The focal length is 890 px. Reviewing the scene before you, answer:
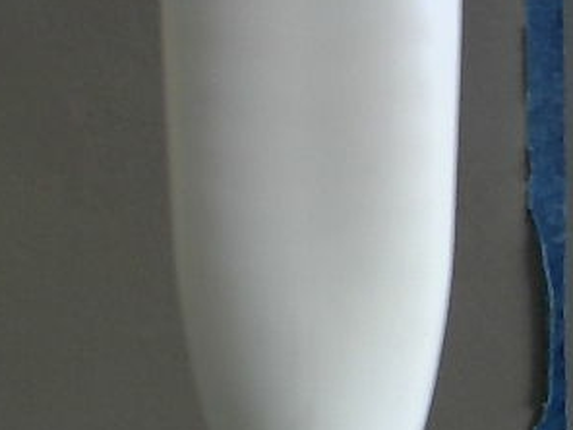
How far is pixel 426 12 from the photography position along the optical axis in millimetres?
109

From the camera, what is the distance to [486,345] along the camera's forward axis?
26.5cm

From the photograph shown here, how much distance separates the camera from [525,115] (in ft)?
0.817

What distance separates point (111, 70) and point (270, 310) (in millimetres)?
168

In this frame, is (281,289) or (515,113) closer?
(281,289)

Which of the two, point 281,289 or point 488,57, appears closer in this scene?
point 281,289

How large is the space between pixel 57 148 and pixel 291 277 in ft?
0.578

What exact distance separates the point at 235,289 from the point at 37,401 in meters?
0.198

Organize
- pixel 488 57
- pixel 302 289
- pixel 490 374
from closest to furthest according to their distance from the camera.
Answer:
pixel 302 289 < pixel 488 57 < pixel 490 374

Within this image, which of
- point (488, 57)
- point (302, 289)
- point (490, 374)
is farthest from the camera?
point (490, 374)

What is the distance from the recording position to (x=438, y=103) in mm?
113

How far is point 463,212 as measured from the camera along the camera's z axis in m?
0.257

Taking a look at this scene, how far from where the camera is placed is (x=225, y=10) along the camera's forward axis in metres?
0.106

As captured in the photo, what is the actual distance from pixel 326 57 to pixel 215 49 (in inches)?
0.54

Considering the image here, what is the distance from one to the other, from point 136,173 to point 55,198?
0.090 ft

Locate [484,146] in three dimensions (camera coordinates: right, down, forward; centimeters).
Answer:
(5.5, -1.9, 25.2)

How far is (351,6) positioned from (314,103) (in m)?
0.012

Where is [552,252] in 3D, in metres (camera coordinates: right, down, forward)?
(0.074, 0.010, 0.256)

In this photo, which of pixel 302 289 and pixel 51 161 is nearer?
pixel 302 289

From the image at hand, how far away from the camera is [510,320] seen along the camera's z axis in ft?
0.861

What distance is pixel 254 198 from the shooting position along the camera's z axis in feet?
0.353

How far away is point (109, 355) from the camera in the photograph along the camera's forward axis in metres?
0.280

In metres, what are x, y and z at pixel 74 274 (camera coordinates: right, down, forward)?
(-0.066, 0.018, 0.275)
